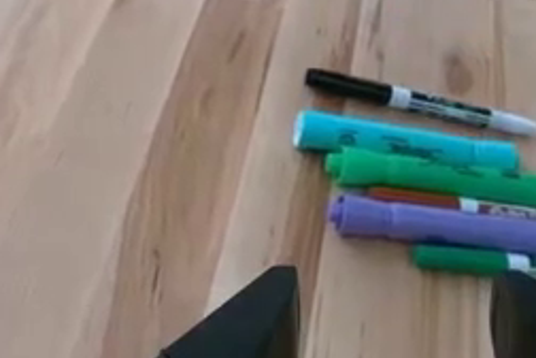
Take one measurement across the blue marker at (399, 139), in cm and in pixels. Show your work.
Physical size ≈ 12.0 cm
Opposite edges: (294, 128), (516, 152)
Size in pixels = √((516 − 294)² + (152 − 128)²) = 223 px
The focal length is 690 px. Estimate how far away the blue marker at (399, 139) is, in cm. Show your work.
Distance = focal length × physical size / size in pixels = 690 × 12.0 / 223 = 37.1 cm
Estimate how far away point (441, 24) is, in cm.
43.5
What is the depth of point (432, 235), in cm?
33.0
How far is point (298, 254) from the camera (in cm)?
31.3
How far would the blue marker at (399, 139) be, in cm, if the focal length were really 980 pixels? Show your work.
Distance = focal length × physical size / size in pixels = 980 × 12.0 / 223 = 52.7 cm
